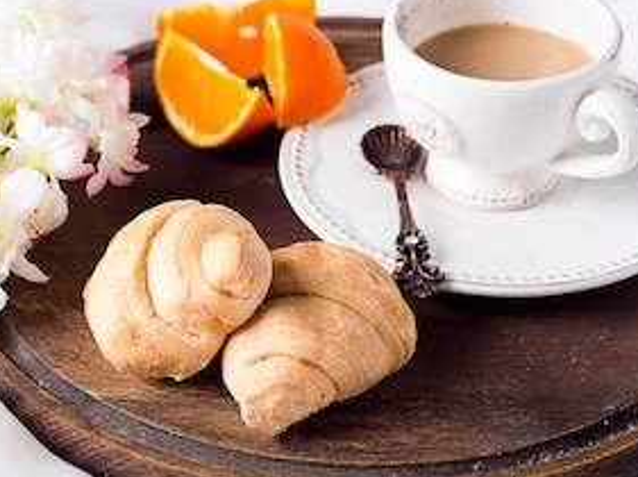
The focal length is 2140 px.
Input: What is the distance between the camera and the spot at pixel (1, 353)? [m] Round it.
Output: 0.76
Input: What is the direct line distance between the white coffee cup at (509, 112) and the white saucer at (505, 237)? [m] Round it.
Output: 0.05
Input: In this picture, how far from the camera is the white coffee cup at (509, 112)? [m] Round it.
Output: 0.79
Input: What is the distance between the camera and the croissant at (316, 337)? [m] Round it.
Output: 0.72
